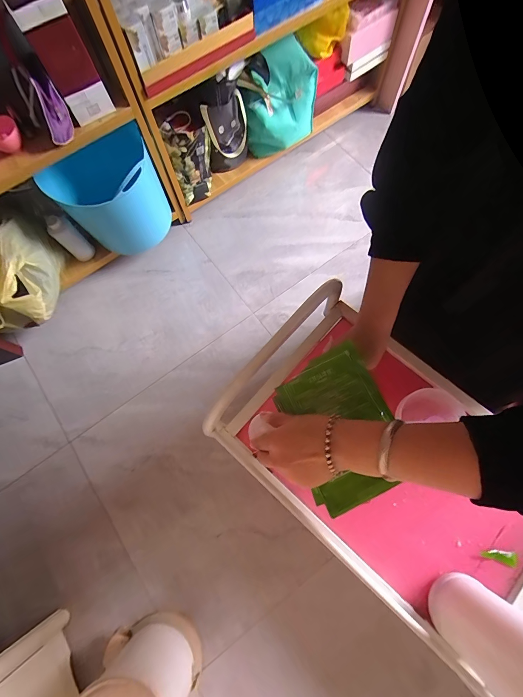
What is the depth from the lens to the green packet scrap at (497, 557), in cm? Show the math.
Opposite edges: (480, 554), (518, 560)
Real size across the view ≈ 5.8 cm
Apparent size = √((518 - 480)² + (560 - 554)²) = 38 px
Focal length ≈ 320 px
Depth = focal length · real size / apparent size = 320 · 5.8 / 38 = 48.8 cm
